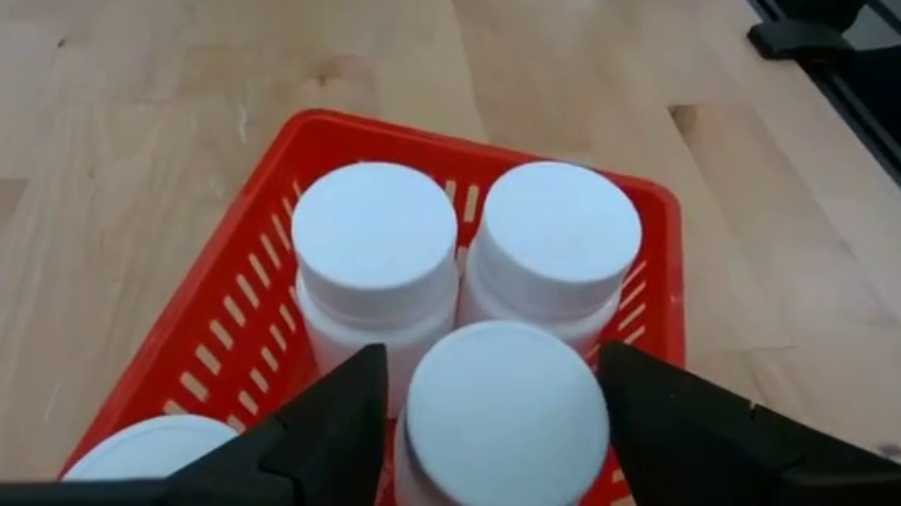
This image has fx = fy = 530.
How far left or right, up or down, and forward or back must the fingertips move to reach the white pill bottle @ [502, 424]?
Right by 0.1 cm / down by 0.1 cm / back by 2.1 cm.

